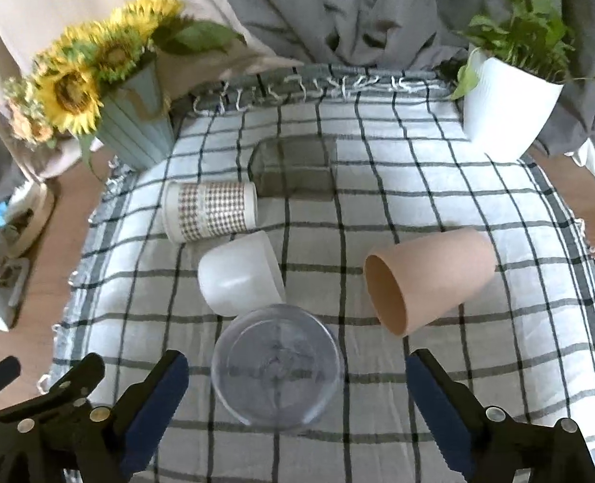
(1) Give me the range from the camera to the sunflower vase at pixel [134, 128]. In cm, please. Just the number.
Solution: 36.6
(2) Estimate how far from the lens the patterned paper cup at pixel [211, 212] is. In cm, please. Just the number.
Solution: 29.3
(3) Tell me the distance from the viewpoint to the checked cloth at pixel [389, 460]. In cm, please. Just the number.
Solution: 18.7
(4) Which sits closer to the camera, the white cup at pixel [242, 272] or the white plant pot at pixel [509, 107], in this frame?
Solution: white cup
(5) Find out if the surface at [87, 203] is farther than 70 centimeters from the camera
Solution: no
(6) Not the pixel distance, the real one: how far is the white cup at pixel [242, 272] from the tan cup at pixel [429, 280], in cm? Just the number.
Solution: 14.7
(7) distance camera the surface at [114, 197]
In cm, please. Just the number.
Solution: 41.6
